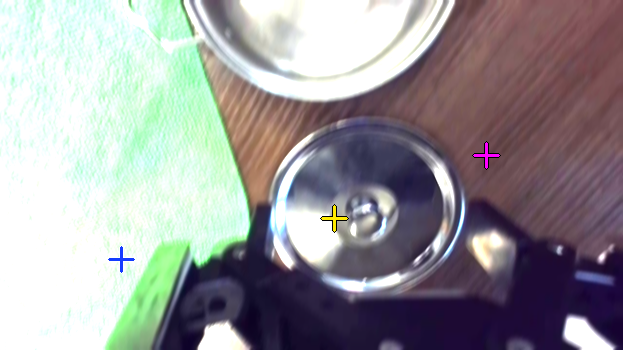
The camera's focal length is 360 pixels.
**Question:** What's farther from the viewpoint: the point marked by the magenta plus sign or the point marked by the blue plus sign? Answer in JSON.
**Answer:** {"value": "point marked by the blue plus sign"}

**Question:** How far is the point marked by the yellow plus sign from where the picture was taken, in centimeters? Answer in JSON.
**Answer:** {"value_cm": 18.2}

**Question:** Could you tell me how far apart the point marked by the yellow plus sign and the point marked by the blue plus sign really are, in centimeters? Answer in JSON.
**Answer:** {"value_cm": 12.0}

